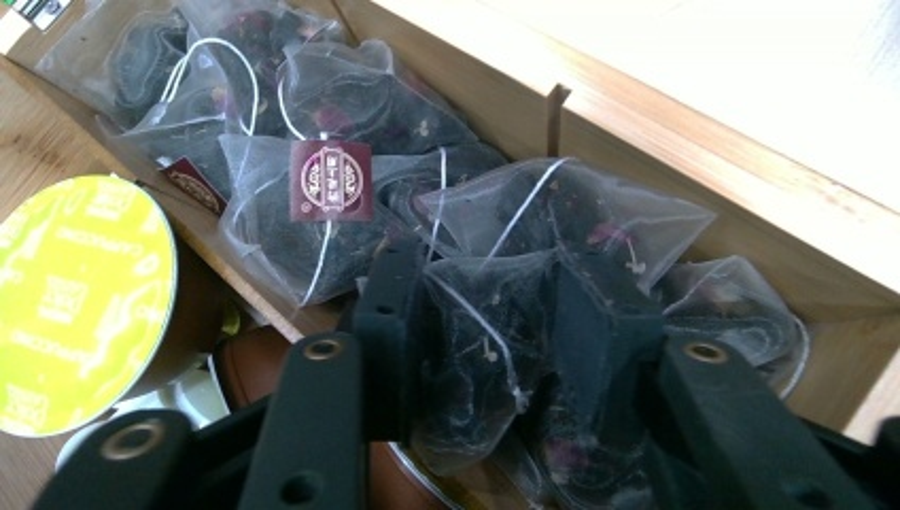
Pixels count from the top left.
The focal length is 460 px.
the maroon tag at (332, 179) - width (millimeters): 20
spatial distance the yellow capsule at (75, 298) to the maroon tag at (332, 179) (millimeters): 58
